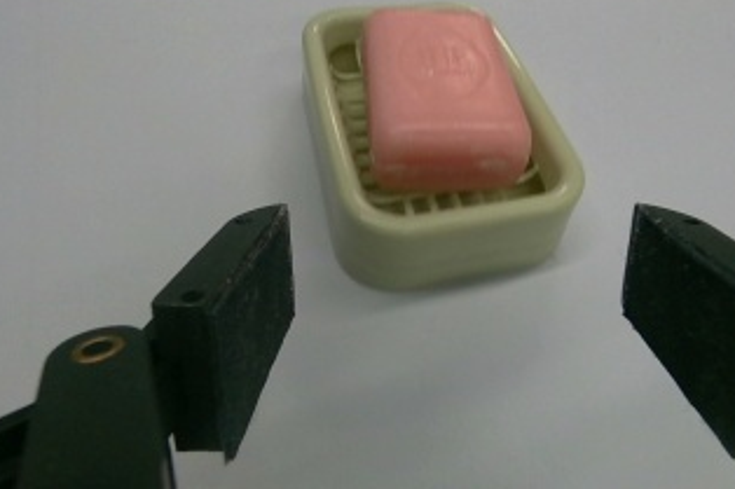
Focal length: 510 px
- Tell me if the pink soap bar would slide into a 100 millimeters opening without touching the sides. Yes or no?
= Yes
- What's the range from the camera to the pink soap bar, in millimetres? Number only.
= 170
